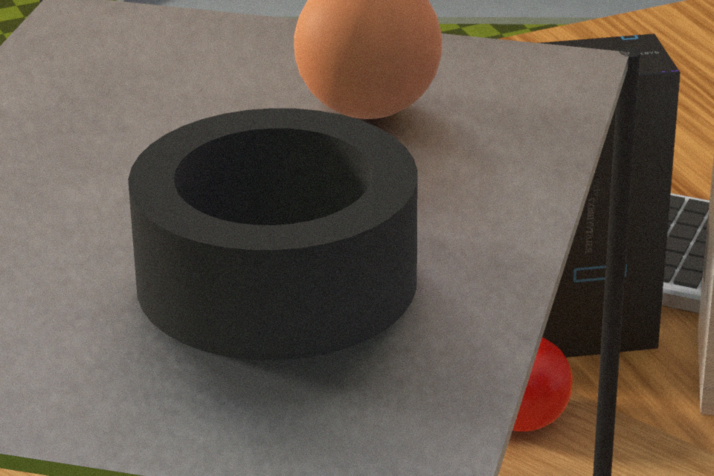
Which is closer to the camera if you compare the ball located at <368, 53> and pixel <668, 40>? -> the ball located at <368, 53>
Could you estimate how far pixel <111, 205> is from the camera in meters? -> 0.85 m
Please report the distance between the lens and pixel <642, 180>. (in meters) -> 1.25 m
How much distance separates the camera from pixel <672, 203> in meters? -> 1.44 m
Judging from the image, how far is the ball located at <368, 53> from pixel <668, 40> in meters? -> 0.88 m
which of pixel <682, 368> and pixel <185, 369> does the camera see from farther away -> pixel <682, 368>
